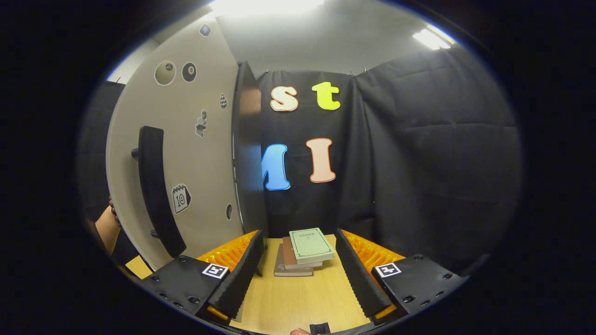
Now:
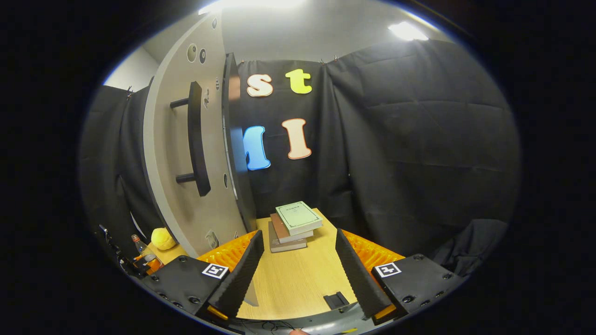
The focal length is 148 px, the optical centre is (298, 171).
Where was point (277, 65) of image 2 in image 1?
[303, 76]
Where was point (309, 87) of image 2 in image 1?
[337, 103]
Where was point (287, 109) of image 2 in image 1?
[313, 126]
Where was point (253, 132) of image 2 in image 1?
[275, 151]
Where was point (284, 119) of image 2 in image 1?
[309, 138]
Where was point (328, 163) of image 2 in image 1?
[353, 188]
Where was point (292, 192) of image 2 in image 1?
[310, 217]
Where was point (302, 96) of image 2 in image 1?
[329, 113]
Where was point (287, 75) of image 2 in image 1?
[313, 88]
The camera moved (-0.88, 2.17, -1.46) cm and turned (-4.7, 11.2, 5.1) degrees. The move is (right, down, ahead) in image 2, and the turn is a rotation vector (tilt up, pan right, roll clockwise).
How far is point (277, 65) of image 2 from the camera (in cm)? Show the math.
Match in image 1: (303, 76)
Lens distortion: too large to triangulate
Depth by eye ~ 20.7 cm
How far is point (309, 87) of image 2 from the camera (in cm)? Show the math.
Match in image 1: (337, 103)
Lens distortion: too large to triangulate
Depth by eye ~ 22.5 cm
